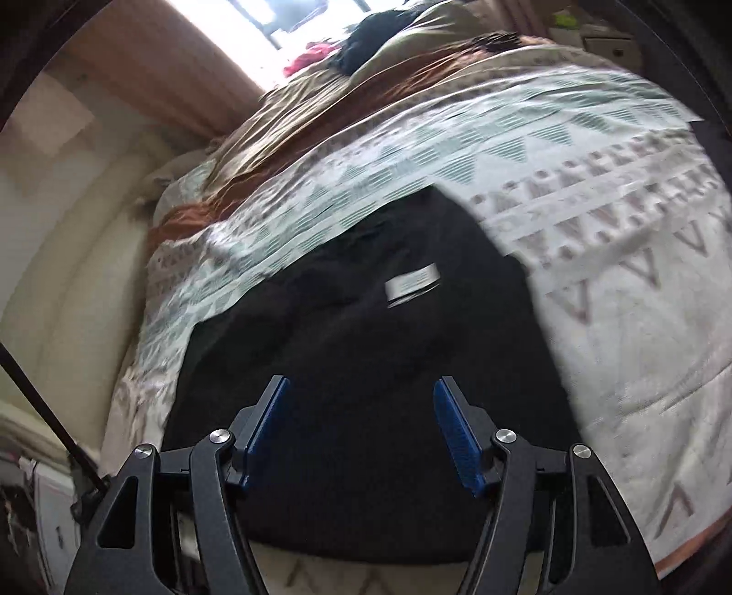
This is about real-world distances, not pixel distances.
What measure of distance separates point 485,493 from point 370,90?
951 mm

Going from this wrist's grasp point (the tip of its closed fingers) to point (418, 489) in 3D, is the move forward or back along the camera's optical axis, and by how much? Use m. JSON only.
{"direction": "forward", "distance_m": 0.062}

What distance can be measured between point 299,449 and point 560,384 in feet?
0.770

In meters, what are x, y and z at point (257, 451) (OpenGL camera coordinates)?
(-0.033, -0.042, -0.078)

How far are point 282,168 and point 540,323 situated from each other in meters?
0.818

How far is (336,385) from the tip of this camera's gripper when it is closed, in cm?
15.0

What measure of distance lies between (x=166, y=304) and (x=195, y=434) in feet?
2.098

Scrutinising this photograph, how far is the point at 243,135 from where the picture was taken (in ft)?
3.426

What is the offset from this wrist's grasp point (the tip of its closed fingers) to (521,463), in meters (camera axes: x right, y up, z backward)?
(0.042, -0.005, 0.064)

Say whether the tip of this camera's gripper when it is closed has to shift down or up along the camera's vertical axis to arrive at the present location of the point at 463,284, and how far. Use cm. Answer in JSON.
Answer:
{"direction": "up", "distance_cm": 6.5}

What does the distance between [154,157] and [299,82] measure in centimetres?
99.4

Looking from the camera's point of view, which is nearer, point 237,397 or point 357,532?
point 357,532

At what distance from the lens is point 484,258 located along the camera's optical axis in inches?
10.47

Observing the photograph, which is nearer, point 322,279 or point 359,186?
point 322,279

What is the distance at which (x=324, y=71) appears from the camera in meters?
1.052

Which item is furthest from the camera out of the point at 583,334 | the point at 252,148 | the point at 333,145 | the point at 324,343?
the point at 252,148

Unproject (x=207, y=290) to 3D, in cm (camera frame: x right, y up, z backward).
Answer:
(-37.4, 5.9, -62.1)

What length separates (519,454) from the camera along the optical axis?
0.068 m

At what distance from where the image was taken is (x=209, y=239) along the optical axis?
2.528ft

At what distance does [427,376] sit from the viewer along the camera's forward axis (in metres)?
0.236

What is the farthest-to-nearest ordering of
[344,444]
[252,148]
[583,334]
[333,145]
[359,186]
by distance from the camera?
1. [252,148]
2. [333,145]
3. [359,186]
4. [344,444]
5. [583,334]

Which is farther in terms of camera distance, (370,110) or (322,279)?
(370,110)

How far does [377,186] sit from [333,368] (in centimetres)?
32.2

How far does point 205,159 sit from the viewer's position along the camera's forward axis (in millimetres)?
1216

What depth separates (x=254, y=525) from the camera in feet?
0.759

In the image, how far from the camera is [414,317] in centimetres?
27.2

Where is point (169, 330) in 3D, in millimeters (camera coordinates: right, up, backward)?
(-527, -40, -657)
